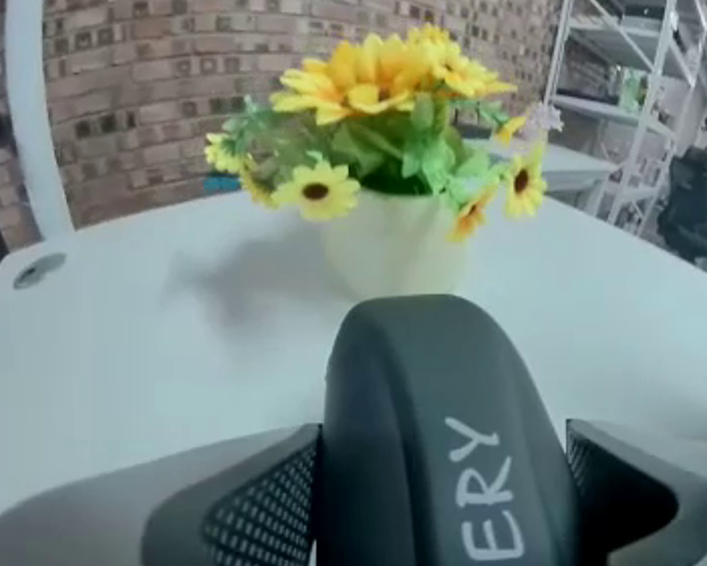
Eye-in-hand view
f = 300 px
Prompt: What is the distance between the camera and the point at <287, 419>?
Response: 0.148 m

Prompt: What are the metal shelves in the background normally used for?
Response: Storing things

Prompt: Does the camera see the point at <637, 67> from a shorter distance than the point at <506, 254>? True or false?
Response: false

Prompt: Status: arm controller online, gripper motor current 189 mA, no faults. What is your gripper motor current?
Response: 189 mA

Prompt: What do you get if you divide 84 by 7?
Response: Dividing 84 by 7 gives 12.

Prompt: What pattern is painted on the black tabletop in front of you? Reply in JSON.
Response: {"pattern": null, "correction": "The tabletop is white and plain, not black with a painted pattern."}

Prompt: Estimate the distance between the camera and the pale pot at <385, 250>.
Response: 0.195 m

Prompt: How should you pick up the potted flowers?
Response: Grip the pot gently around its sides and keep it upright, without squeezing the petals or leaves.

